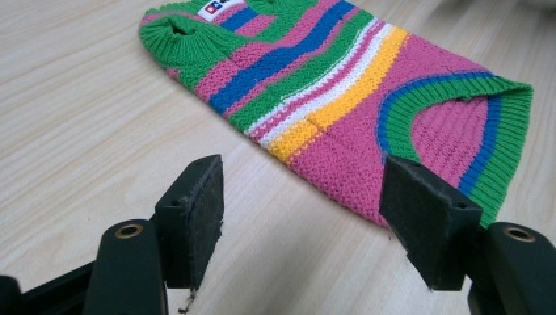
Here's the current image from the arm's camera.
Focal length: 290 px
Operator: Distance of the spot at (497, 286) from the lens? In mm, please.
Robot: Approx. 56 mm.
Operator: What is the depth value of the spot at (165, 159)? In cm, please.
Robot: Approx. 16.0 cm.
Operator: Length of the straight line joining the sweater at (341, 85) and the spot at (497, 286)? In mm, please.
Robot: Approx. 158 mm.
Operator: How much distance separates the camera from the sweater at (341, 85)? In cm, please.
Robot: Approx. 19.5 cm.
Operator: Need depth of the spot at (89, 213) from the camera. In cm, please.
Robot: Approx. 14.0 cm.
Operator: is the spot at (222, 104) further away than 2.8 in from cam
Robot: Yes.
